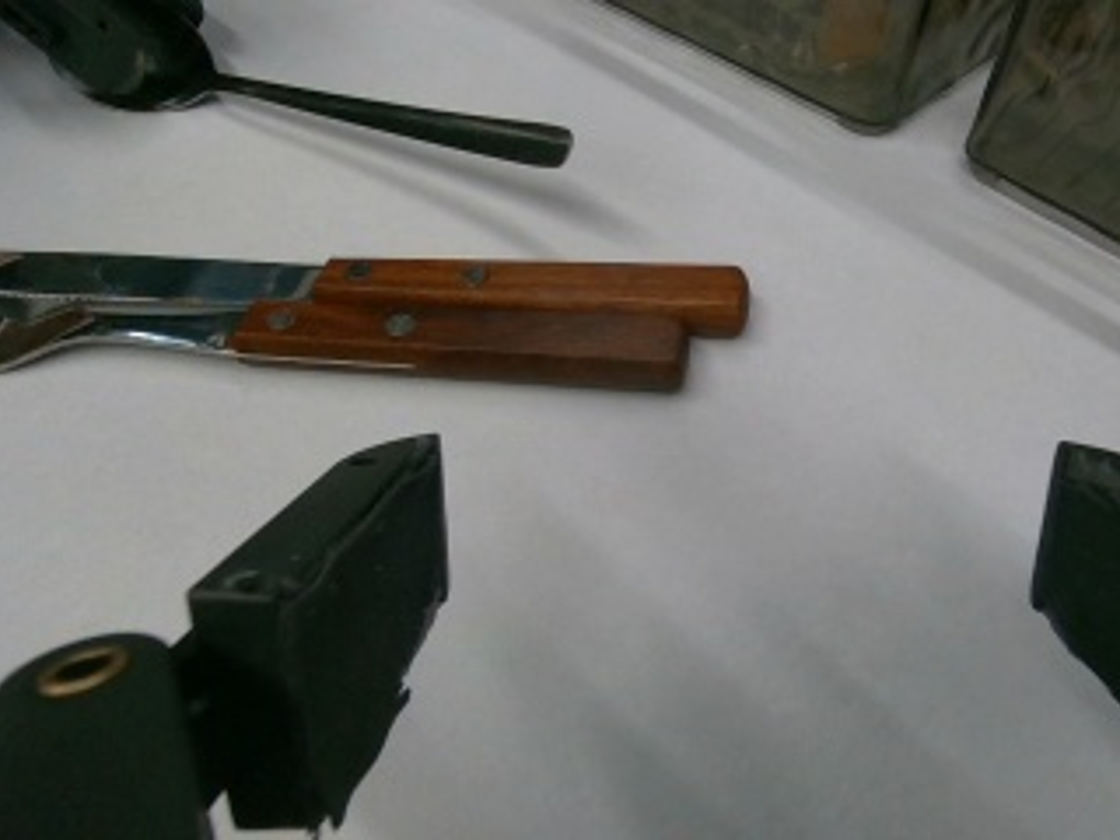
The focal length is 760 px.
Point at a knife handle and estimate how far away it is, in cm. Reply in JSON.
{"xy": [687, 292], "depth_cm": 16.6}
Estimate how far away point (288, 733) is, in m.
0.06
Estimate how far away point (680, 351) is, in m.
0.16
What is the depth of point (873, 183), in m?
0.20
